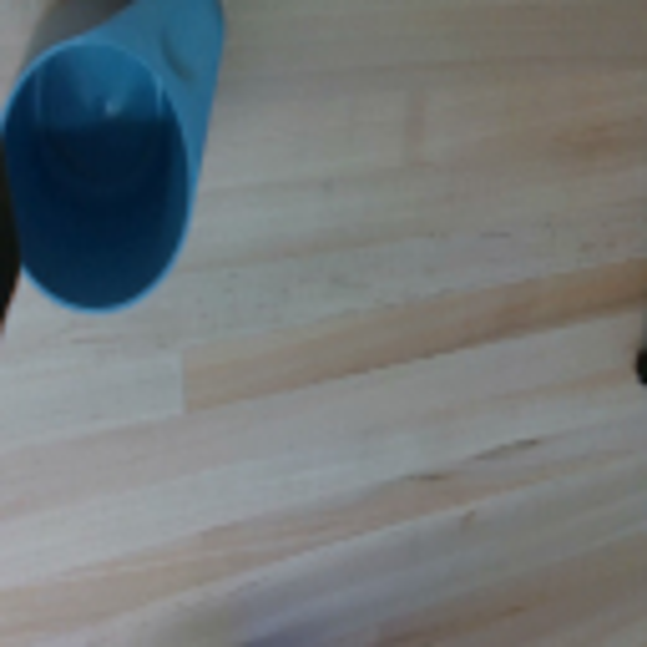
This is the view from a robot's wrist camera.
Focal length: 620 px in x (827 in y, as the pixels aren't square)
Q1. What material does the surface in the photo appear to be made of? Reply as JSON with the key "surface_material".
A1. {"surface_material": "wood"}

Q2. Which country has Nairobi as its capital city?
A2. Nairobi is the capital of Kenya.

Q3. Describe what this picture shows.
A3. A blue, open-mouthed cup-like container is at the upper left over a pale wooden surface made of joined planks, with a small dark object at the right edge.

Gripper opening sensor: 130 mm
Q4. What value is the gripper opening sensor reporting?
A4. The gripper opening sensor reports 130 mm.

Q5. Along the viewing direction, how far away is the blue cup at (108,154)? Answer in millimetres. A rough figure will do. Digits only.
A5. 336

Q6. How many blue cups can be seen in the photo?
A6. Just one

